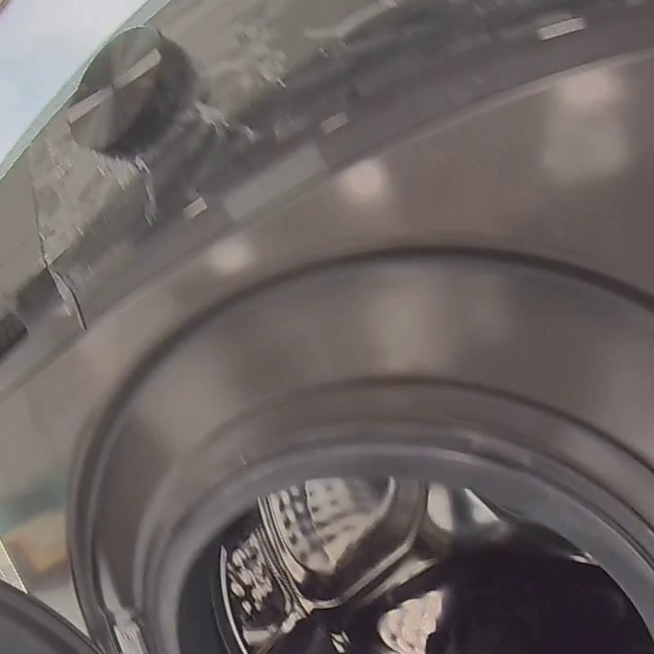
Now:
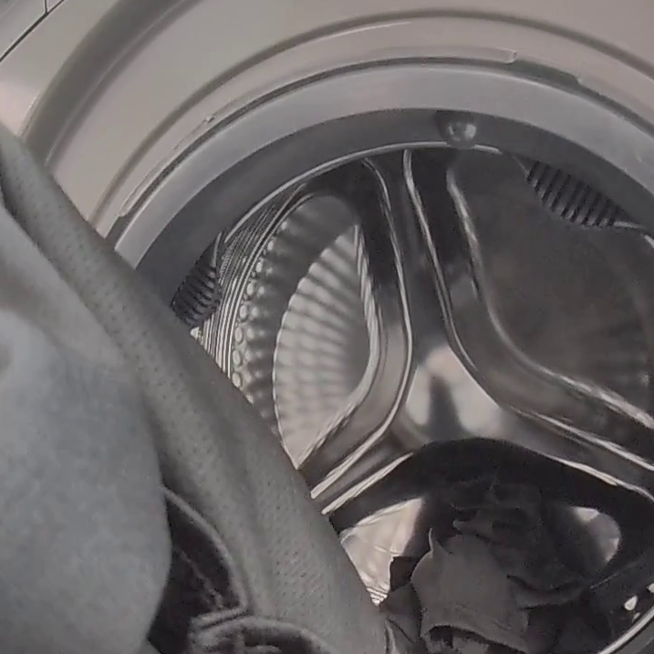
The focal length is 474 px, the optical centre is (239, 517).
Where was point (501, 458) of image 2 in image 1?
[512, 563]
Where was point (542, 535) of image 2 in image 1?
[544, 634]
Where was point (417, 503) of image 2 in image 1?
[446, 593]
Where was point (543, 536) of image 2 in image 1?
[545, 635]
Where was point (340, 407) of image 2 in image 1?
[370, 519]
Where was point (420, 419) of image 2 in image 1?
[443, 525]
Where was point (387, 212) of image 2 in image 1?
hidden
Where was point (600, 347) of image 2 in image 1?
hidden
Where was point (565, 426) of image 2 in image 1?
hidden
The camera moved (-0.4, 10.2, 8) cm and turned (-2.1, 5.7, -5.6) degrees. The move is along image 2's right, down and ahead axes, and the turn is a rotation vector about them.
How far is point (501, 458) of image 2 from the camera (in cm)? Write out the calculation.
Same point in image 1: (512, 563)
Lens distortion: too large to triangulate
Estimated depth ~ 38.6 cm
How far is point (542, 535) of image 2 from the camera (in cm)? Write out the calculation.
Same point in image 1: (544, 634)
Lens distortion: too large to triangulate
Estimated depth ~ 32.2 cm
